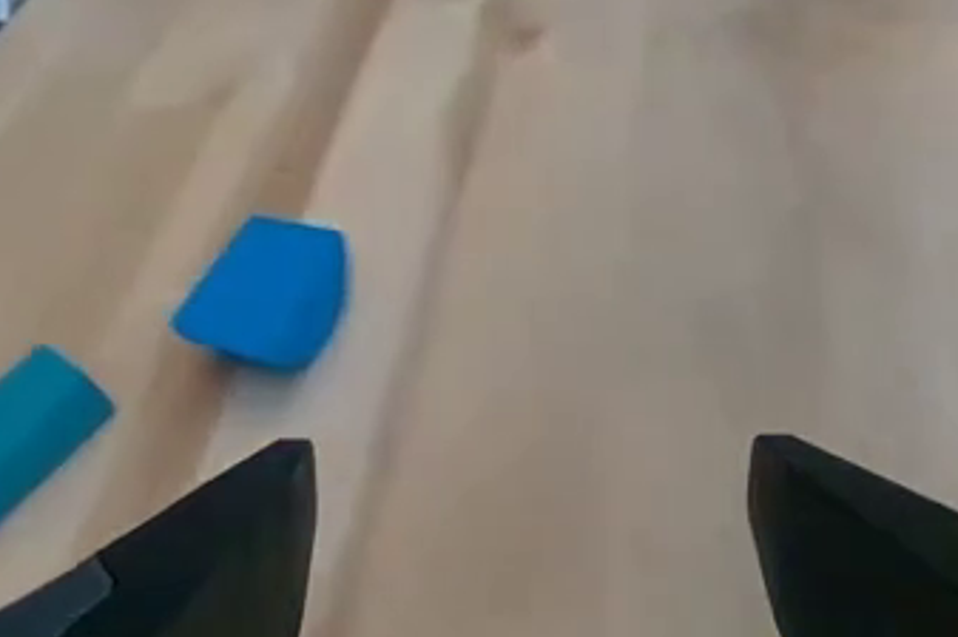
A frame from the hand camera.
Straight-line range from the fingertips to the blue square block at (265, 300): 127 millimetres.
